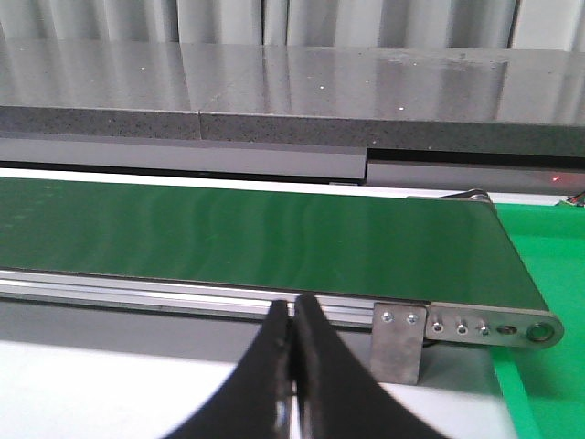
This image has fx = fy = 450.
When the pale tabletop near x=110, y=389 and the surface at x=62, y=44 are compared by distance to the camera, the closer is the pale tabletop near x=110, y=389.
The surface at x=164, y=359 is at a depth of 34.3 centimeters.
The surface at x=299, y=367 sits 9.1 centimeters from the camera.
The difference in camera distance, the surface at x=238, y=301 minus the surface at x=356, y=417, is 24.4 centimeters.
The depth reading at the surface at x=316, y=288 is 30.2 centimeters.
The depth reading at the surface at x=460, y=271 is 31.7 centimeters.
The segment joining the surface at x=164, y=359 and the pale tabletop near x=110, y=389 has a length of 4.1 centimeters.
